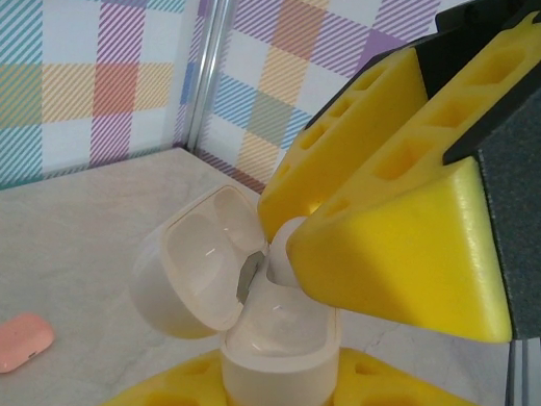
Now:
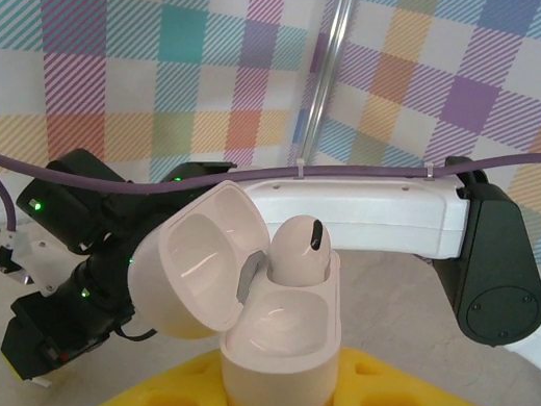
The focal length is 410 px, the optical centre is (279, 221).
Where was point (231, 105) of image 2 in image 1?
[96, 56]
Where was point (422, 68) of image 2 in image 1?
[333, 18]
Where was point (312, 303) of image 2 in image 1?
moved
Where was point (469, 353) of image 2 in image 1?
[400, 350]
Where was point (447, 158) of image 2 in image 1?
moved
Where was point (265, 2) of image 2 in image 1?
out of view
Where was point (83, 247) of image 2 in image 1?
moved
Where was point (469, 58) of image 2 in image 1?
[385, 9]
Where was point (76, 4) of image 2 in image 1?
out of view
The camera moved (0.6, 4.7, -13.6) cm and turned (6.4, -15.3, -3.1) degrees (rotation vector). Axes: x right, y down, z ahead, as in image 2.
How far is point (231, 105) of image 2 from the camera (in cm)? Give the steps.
Same point in image 1: (96, 56)
Lens distortion: small
Corrected for the turn = (96, 56) rotated by (-6.4, 15.3, 3.1) degrees = (227, 111)
Parallax in y = 111 − 105 = 6 px, too small to triangulate
Depth ≈ 83.7 cm
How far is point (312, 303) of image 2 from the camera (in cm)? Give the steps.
Same point in image 1: it moved, so can't triangulate
Depth ≈ 8.0 cm
